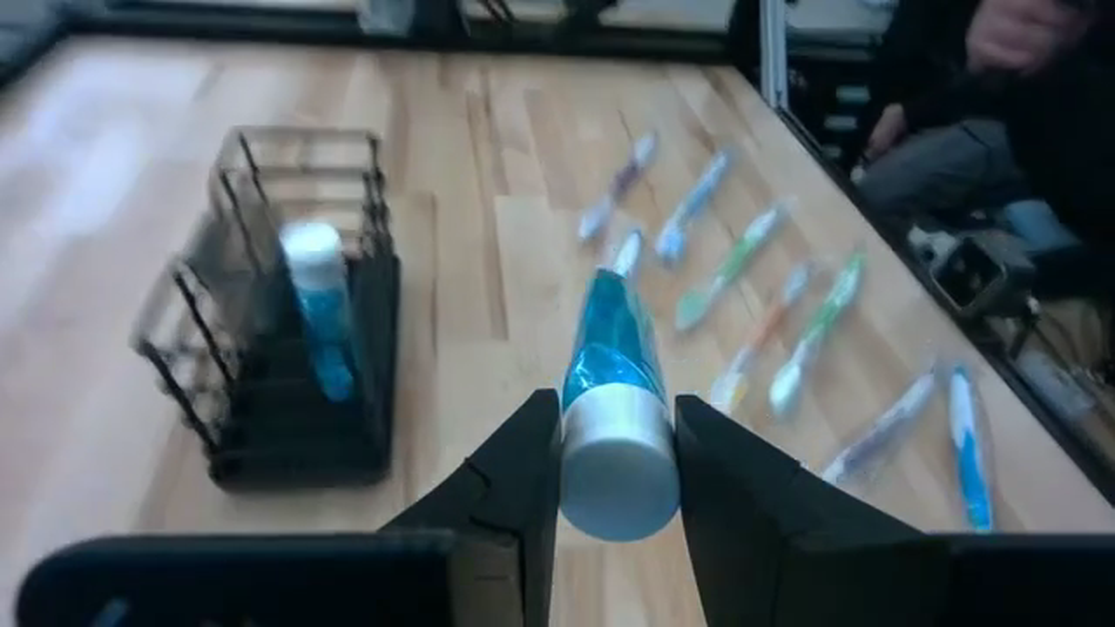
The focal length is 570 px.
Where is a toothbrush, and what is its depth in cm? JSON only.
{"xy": [594, 218], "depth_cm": 45.5}
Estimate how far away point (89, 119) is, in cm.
46.5
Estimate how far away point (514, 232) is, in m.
0.435
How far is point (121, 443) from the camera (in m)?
0.271
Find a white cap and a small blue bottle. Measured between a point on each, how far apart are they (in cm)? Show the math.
White cap: pixel (621, 490), depth ~ 9.0 cm
Small blue bottle: pixel (310, 237), depth ~ 23.7 cm
Difference in the image plane ~ 13.1 cm
Depth difference = 23.7 - 9.0 = 14.7 cm
Distance = sqrt(difference in the image plane**2 + depth difference**2) = sqrt(13.1**2 + 14.7**2) = 19.7 cm
